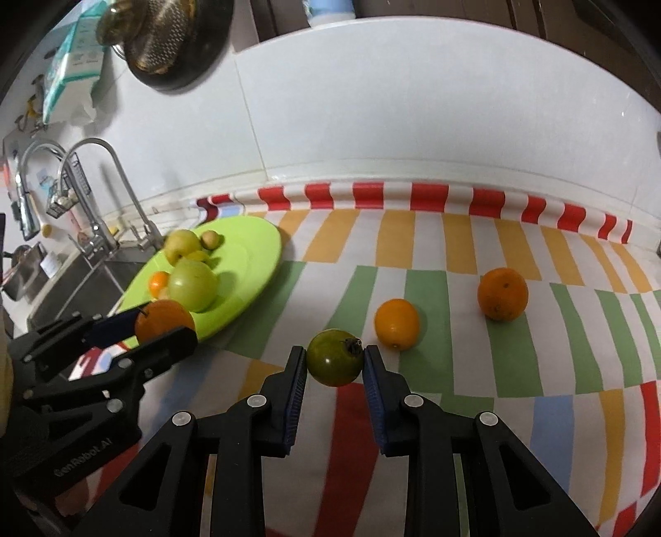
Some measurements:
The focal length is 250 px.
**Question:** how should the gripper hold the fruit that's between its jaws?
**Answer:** gently, so it doesn't bruise

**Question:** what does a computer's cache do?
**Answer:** It keeps frequently used data close at hand so it can be accessed faster.

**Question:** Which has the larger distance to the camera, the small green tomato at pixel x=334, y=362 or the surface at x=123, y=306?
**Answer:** The surface at x=123, y=306

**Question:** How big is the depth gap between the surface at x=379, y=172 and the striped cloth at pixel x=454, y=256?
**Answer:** Approx. 67 mm

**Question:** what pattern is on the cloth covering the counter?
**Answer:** multicolored stripes

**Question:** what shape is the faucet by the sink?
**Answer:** It has a tall, curved gooseneck shape.

